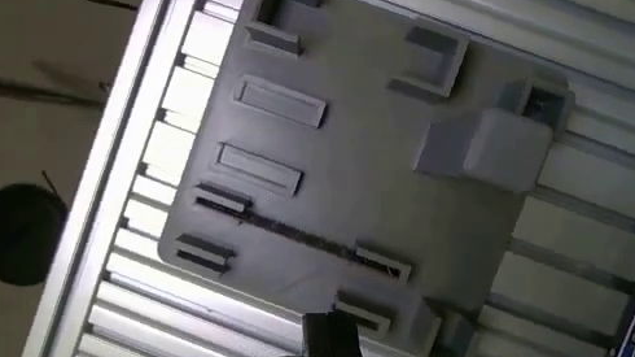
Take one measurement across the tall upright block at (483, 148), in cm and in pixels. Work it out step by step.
Real size ≈ 2.8 cm
Endpoints: (477, 179), (492, 108)
Size in the image = √((492 - 477)² + (179 - 108)²) = 73 px
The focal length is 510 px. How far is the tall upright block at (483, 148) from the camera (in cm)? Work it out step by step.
Depth = focal length × real size / size in the image = 510 × 2.8 / 73 = 19.6 cm
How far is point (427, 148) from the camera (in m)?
0.317
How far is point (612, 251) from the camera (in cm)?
33.5
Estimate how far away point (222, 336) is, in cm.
35.3
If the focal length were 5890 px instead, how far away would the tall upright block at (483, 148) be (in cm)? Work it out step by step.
Depth = focal length × real size / size in the image = 5890 × 2.8 / 73 = 225.9 cm
